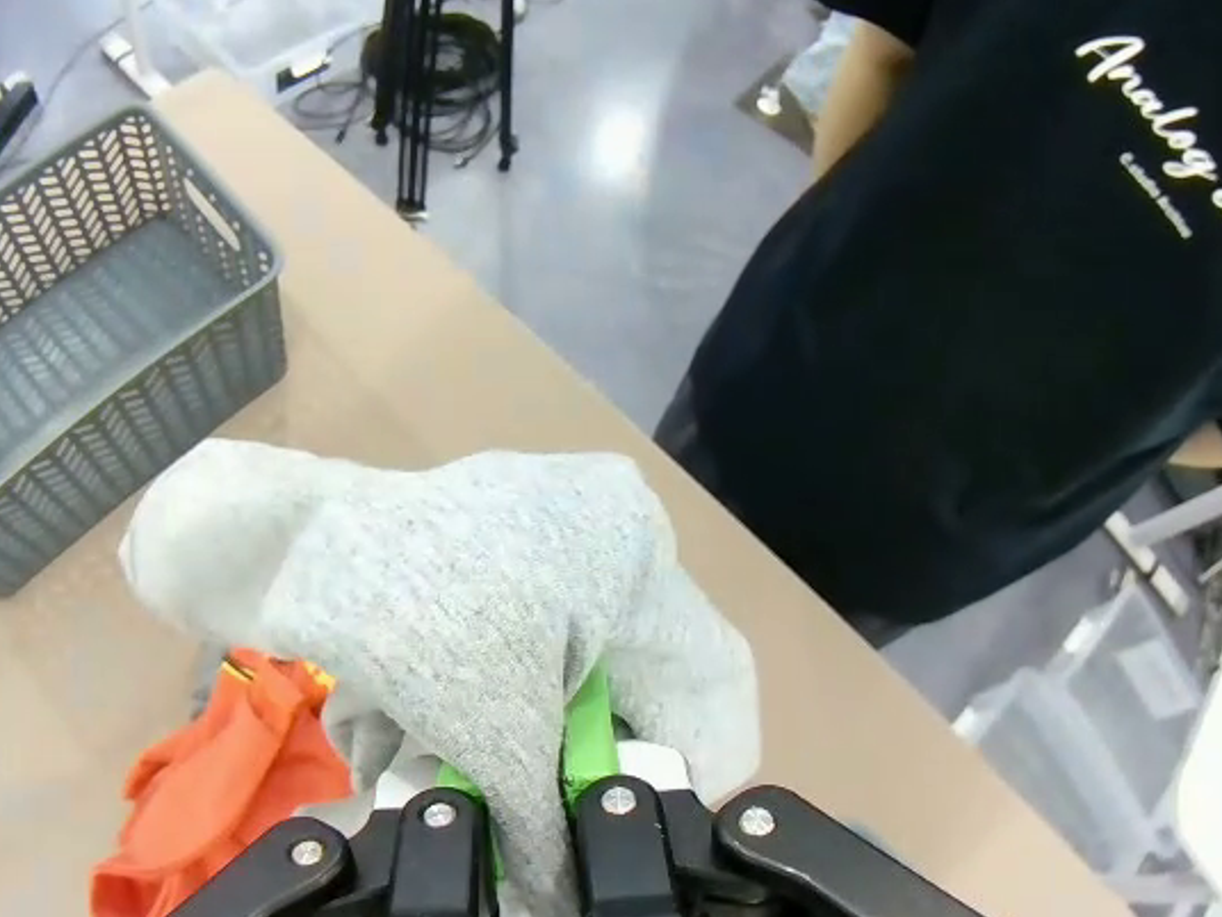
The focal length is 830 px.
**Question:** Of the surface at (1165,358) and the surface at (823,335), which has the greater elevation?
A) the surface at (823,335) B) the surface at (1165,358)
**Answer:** B) the surface at (1165,358)

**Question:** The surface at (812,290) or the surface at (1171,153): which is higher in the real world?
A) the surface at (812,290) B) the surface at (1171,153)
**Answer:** B) the surface at (1171,153)

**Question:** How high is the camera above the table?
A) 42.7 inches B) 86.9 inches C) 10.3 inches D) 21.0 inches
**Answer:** D) 21.0 inches

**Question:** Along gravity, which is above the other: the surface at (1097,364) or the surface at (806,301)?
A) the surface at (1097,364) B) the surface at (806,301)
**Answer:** A) the surface at (1097,364)

